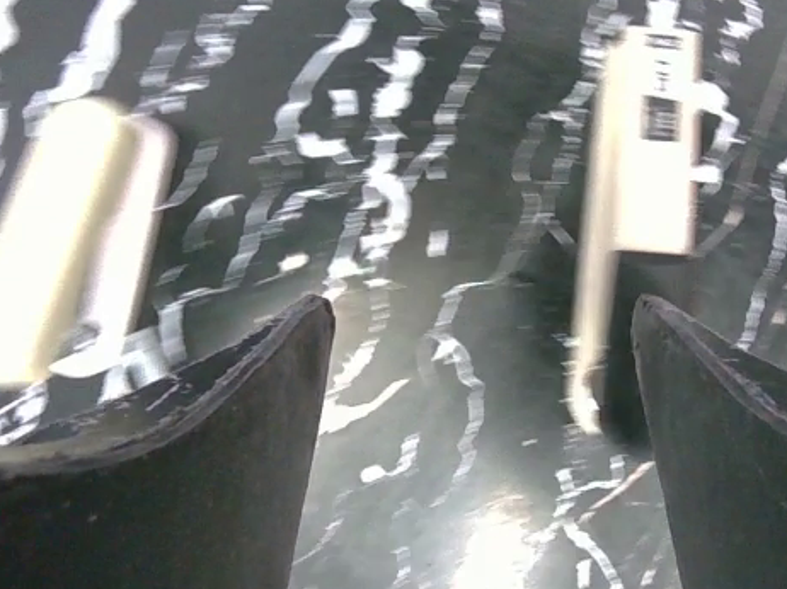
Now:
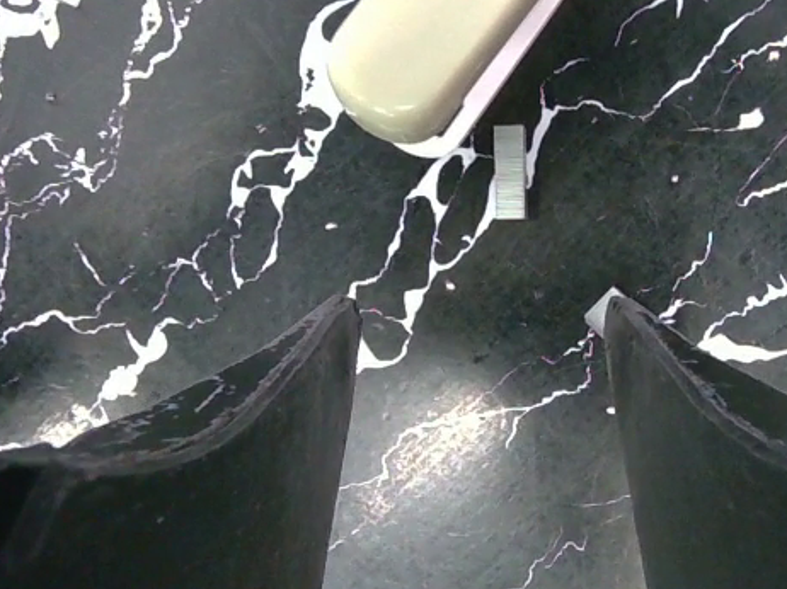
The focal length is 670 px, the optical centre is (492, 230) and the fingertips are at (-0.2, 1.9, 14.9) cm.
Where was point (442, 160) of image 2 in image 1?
[117, 369]
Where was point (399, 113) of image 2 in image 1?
[19, 370]
